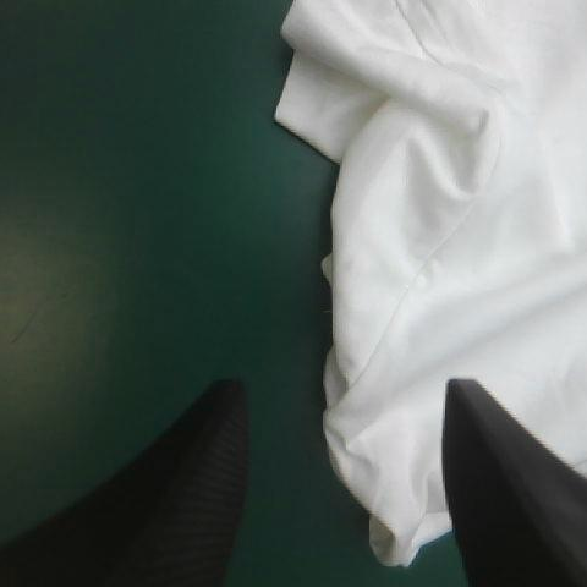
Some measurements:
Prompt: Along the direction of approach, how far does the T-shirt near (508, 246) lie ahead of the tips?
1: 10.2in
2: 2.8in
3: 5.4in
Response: 3

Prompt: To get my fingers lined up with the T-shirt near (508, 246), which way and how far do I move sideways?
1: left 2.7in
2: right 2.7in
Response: 2

